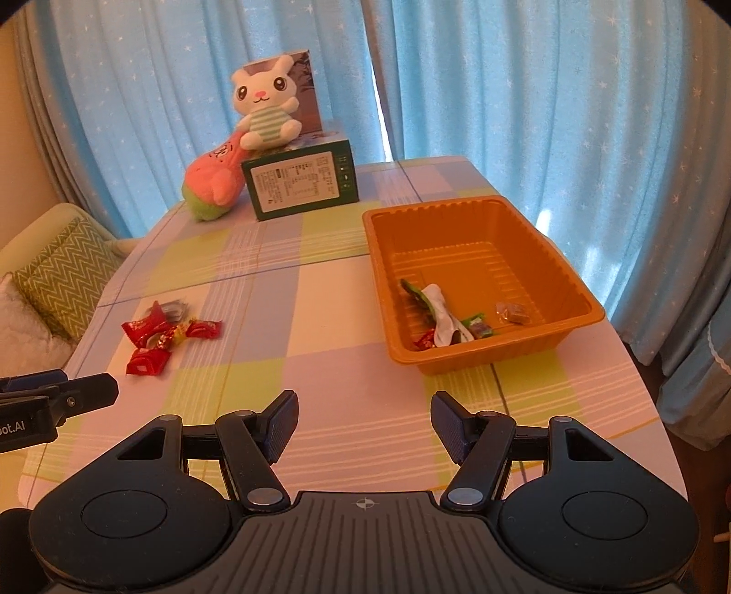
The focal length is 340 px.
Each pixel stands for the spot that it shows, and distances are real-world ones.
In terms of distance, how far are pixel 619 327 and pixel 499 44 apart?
3.629 ft

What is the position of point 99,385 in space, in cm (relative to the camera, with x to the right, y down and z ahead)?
(-15.0, 4.0, 15.1)

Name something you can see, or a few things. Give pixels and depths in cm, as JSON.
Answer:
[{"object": "orange tray", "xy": [462, 210], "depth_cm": 46.2}]

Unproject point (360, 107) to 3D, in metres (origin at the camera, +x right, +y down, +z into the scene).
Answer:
(-0.007, -0.504, 0.719)

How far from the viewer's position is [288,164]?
0.56m

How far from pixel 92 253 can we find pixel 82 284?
12.9cm

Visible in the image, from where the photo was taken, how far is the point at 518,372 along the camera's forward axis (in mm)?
319

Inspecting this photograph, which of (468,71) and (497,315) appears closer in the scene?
(497,315)

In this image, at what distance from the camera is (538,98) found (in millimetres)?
628

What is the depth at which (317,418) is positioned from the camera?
0.32 meters

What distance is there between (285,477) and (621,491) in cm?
27.9

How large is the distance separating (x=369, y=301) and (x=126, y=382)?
34.6 centimetres

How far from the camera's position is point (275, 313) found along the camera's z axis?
434mm

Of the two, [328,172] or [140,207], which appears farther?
[140,207]

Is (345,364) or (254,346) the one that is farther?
(254,346)

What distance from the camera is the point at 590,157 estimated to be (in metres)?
0.70

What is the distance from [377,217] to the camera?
45.8 centimetres

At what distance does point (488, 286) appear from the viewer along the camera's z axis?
41.6cm
